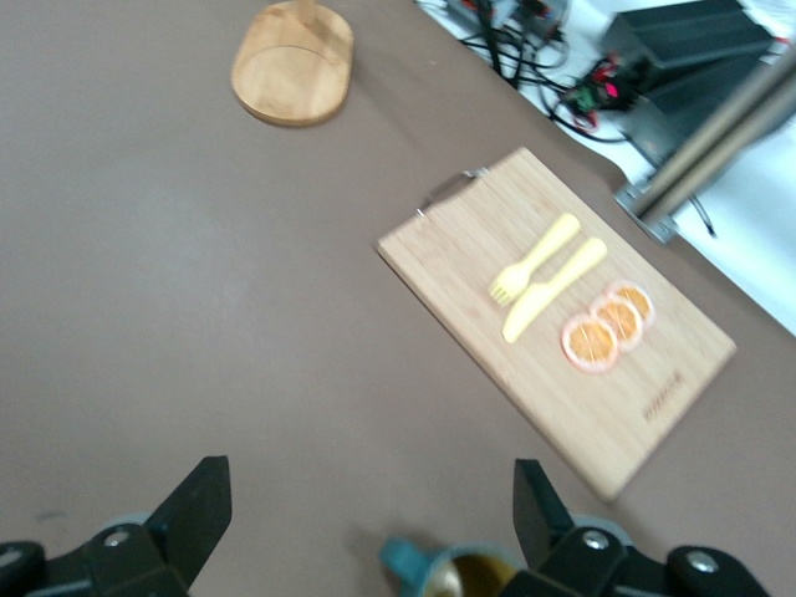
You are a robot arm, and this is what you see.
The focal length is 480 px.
> Gripper vs the cup in the camera picture: move up or move down to point straight at it?
down
> Relative to my gripper, is the bamboo cutting board at [606, 419] on the left or the right?
right
> How far in the gripper's pointing direction does the cup lie beyond the fingertips, in m?
0.159 meters
> By how much should the gripper move forward to bring its tips level with the bamboo cutting board at [606, 419], in m?
0.292 meters
